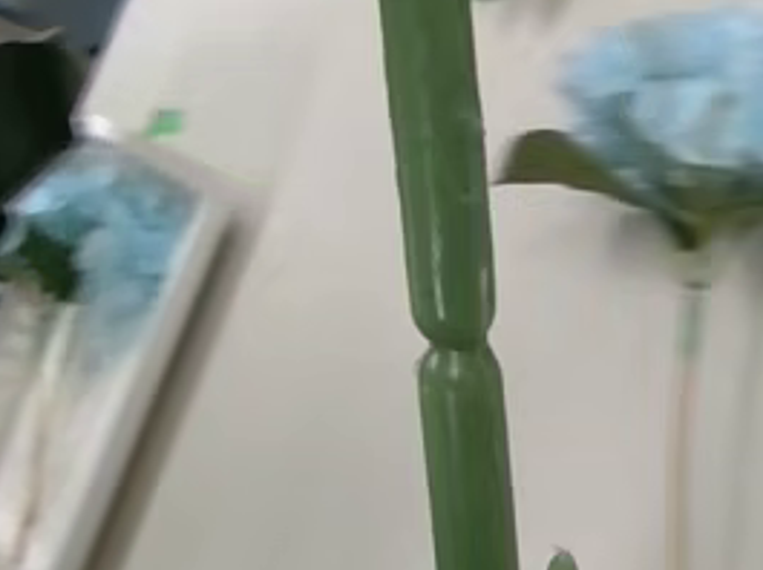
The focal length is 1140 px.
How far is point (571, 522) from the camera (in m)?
0.525
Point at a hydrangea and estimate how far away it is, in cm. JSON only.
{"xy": [738, 93], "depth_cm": 42.8}
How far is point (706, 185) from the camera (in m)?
0.466
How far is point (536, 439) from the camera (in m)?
0.560
